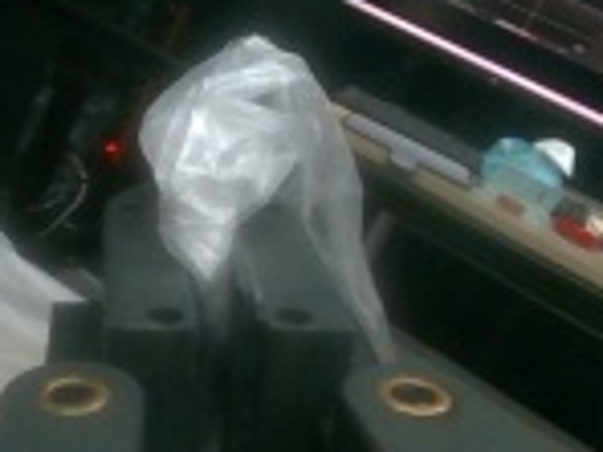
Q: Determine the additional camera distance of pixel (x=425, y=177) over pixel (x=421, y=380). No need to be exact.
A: Around 119 centimeters
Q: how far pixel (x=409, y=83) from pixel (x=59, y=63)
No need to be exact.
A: Around 74 centimeters
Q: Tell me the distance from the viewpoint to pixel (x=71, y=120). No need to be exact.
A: Around 200 centimeters
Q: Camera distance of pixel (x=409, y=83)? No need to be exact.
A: Around 190 centimeters
